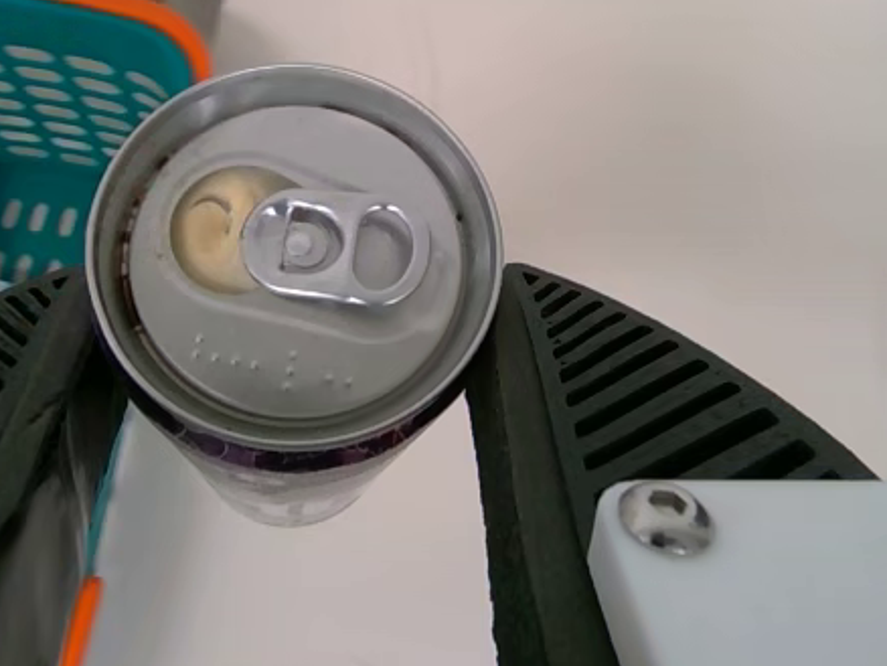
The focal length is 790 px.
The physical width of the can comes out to 5.9 cm.
